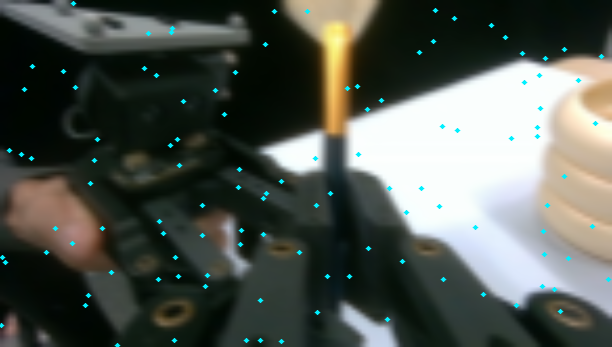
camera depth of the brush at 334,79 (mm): 89
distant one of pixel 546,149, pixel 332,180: pixel 546,149
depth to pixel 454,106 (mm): 427
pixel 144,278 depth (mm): 100
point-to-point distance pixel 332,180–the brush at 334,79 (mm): 28
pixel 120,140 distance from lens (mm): 133
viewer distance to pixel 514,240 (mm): 246
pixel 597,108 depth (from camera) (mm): 224
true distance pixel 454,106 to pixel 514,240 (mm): 232
